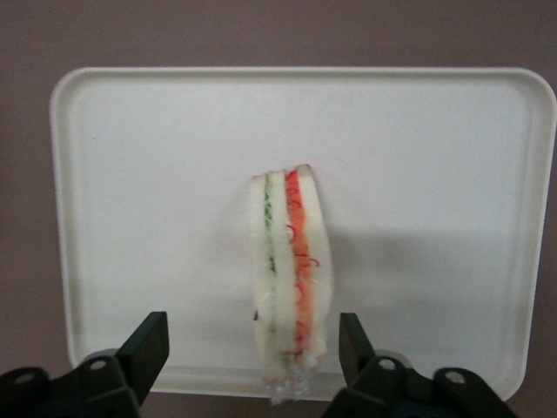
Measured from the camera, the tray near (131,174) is 0.272m away.
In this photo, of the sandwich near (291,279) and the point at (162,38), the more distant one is the point at (162,38).
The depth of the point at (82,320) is 0.291m.
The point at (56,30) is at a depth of 0.262m.
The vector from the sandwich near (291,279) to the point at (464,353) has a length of 0.179m.
